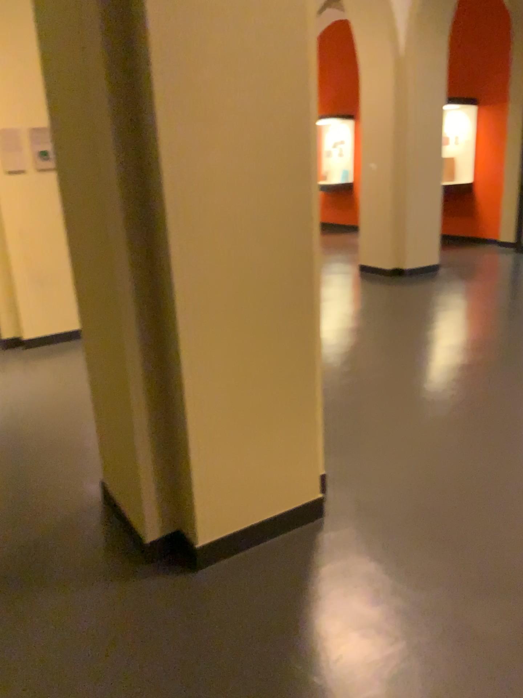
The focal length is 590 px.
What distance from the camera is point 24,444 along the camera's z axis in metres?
3.15

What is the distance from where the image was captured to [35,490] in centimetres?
268

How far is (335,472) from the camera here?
2721 millimetres

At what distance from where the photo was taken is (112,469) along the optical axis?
7.48 feet

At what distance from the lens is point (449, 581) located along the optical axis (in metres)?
1.98

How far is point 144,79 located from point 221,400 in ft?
3.35

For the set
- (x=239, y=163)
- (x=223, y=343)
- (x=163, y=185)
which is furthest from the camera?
(x=223, y=343)

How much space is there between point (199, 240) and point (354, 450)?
154 cm

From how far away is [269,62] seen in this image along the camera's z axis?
183 cm

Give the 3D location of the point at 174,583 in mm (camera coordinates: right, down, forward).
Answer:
(-298, 838, 2031)

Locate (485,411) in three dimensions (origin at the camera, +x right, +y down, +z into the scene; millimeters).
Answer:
(1254, 393, 3273)

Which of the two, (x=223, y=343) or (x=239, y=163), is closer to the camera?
(x=239, y=163)

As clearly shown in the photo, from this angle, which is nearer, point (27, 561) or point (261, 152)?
point (261, 152)

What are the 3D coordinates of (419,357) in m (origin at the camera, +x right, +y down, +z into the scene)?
(1.13, 0.11, 4.15)

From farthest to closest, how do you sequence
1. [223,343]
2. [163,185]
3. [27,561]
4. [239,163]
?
1. [27,561]
2. [223,343]
3. [239,163]
4. [163,185]

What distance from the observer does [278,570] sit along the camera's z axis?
2.08m

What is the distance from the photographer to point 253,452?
2131 millimetres

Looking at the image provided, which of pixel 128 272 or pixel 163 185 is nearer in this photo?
pixel 163 185

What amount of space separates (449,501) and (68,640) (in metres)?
1.54

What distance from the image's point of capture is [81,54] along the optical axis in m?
1.65

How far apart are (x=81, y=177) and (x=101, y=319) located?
473 mm

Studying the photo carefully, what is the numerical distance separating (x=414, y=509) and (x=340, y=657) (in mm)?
827

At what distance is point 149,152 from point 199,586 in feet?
4.69
